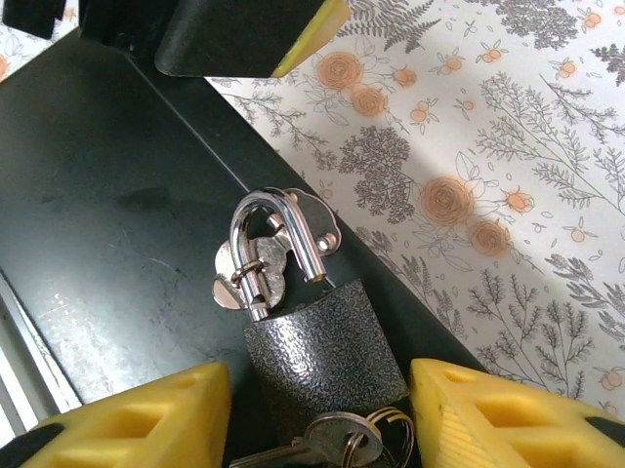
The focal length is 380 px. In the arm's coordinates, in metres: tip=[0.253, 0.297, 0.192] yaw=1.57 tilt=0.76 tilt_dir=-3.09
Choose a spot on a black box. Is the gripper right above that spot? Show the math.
Black box: at (107, 244)
Going straight down, the gripper lands at: (320, 378)
Gap right in the picture ~ -0.065 m
Gap up in the picture ~ 0.039 m
Picture right, in the arm's axes = (cos(yaw), sin(yaw)) = (cos(1.57), sin(1.57)) = (0.001, 1.000)
Picture up, in the arm's axes = (-sin(yaw), cos(yaw)) = (-1.000, 0.001)
Move = gap right * picture right + gap up * picture up = -0.065 * (0.001, 1.000) + 0.039 * (-1.000, 0.001) = (-0.039, -0.065) m
New position = tip + move = (0.253, 0.297) + (-0.039, -0.065) = (0.214, 0.232) m
Distance to move = sqrt((-0.039)**2 + (-0.065)**2) = 0.076 m
Lined up (within 0.02 m)? 0.076 >= 0.02, so no
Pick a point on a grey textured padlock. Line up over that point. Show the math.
Grey textured padlock: at (322, 351)
Going straight down, the gripper lands at: (320, 378)
Gap right in the picture ~ 0.001 m
Gap up in the picture ~ 0.006 m
Picture right, in the arm's axes = (cos(yaw), sin(yaw)) = (cos(1.57), sin(1.57)) = (0.001, 1.000)
Picture up, in the arm's axes = (-sin(yaw), cos(yaw)) = (-1.000, 0.001)
Move = gap right * picture right + gap up * picture up = 0.001 * (0.001, 1.000) + 0.006 * (-1.000, 0.001) = (-0.006, 0.001) m
New position = tip + move = (0.253, 0.297) + (-0.006, 0.001) = (0.247, 0.298) m
Distance to move = sqrt((-0.006)**2 + 0.001**2) = 0.006 m
Lined up before moving (within 0.02 m)? 0.006 < 0.02, so yes
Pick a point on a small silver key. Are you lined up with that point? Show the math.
Small silver key: at (337, 443)
Going straight down, the gripper lands at: (320, 378)
Gap right in the picture ~ 0.004 m
Gap up in the picture ~ -0.013 m
Picture right, in the arm's axes = (cos(yaw), sin(yaw)) = (cos(1.57), sin(1.57)) = (0.001, 1.000)
Picture up, in the arm's axes = (-sin(yaw), cos(yaw)) = (-1.000, 0.001)
Move = gap right * picture right + gap up * picture up = 0.004 * (0.001, 1.000) + (-0.013) * (-1.000, 0.001) = (0.013, 0.004) m
New position = tip + move = (0.253, 0.297) + (0.013, 0.004) = (0.266, 0.301) m
Distance to move = sqrt(0.013**2 + 0.004**2) = 0.014 m
Lined up (within 0.02 m)? 0.014 < 0.02, so yes
